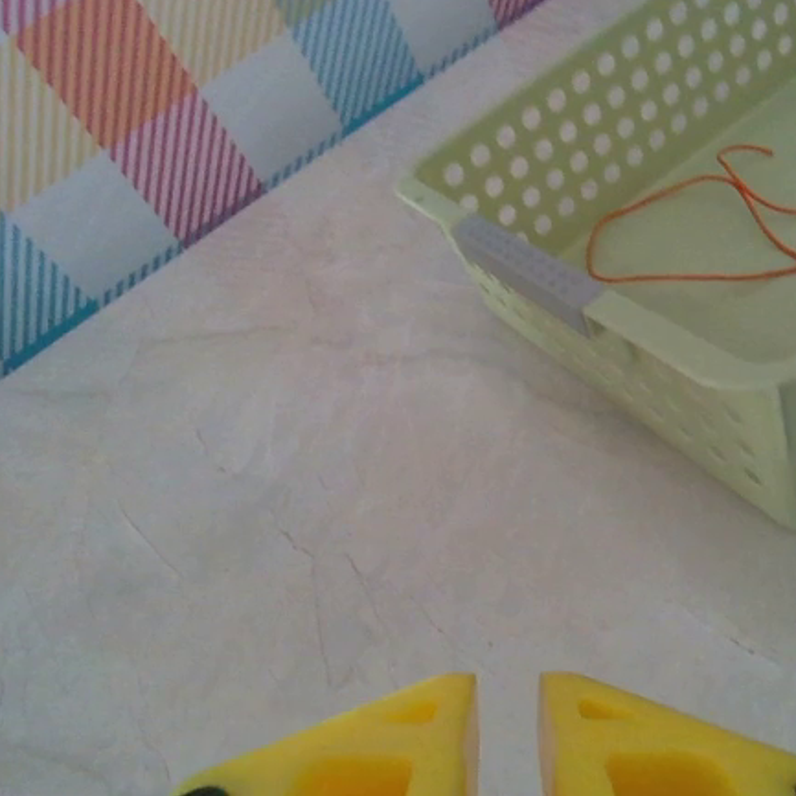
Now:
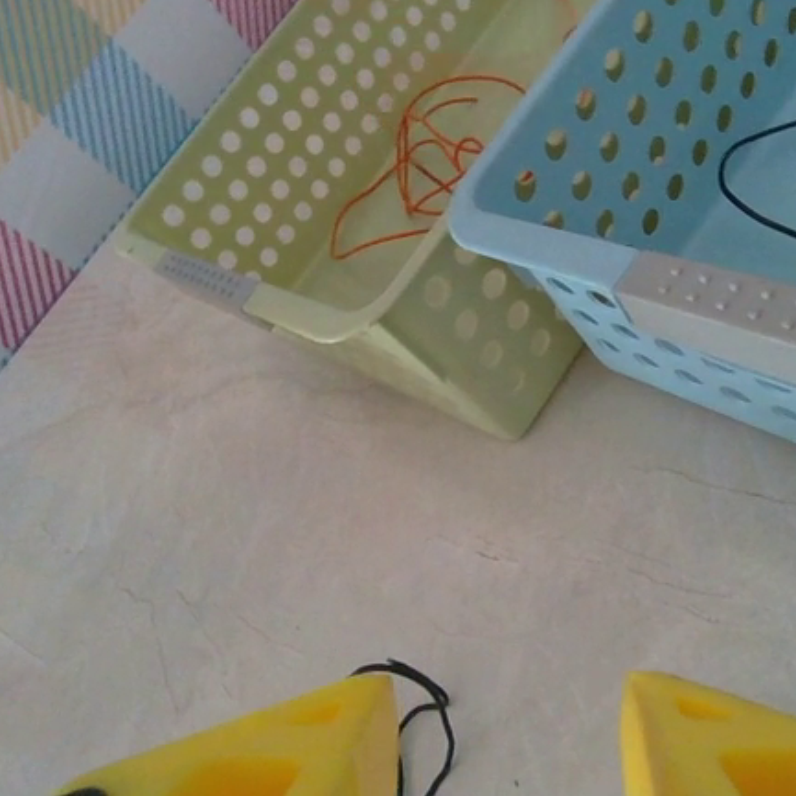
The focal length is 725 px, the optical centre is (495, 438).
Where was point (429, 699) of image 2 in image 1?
hidden
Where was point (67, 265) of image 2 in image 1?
[256, 176]
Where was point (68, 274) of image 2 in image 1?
[256, 185]
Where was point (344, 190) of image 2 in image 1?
[609, 199]
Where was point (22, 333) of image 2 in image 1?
[196, 229]
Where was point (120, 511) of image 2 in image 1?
[289, 448]
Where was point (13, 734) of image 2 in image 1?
[133, 640]
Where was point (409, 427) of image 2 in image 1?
[655, 471]
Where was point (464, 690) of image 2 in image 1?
hidden
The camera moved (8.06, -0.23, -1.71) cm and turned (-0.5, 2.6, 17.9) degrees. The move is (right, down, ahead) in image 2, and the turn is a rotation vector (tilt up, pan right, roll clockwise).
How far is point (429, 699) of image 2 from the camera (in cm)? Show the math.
Same point in image 1: hidden, so can't triangulate
Depth by eye ≈ 21.8 cm
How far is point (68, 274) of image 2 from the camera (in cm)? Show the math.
Same point in image 1: (256, 185)
Lens distortion: small
With the camera's turn undone = (256, 185) rotated by (0.5, -2.6, -17.9) degrees = (150, 266)
Disparity in x = 150 − 68 = 82 px
Pixels from centre = 150 − 495 = -345 px
Depth = (focal length × move right − pixels from centre × move ahead) ÷ disparity = (725 × 8.06 − (-345) × (-1.71)) ÷ 82 = (5843.5 − 589.95) ÷ 82 = 5253.55 ÷ 82 = 64.1 cm
